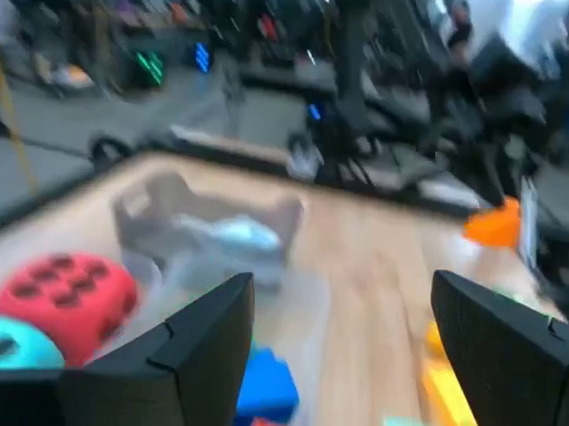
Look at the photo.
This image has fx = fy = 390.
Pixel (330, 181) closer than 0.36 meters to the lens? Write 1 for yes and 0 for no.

0

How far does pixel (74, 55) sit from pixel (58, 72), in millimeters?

About 364 millimeters.

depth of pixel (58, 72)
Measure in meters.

Approximately 4.099 meters.

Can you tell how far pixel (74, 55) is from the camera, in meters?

Estimated at 4.329 meters.

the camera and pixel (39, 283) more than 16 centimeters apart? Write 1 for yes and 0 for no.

1

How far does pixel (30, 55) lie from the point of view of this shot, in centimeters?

It's 409.9 centimeters away.

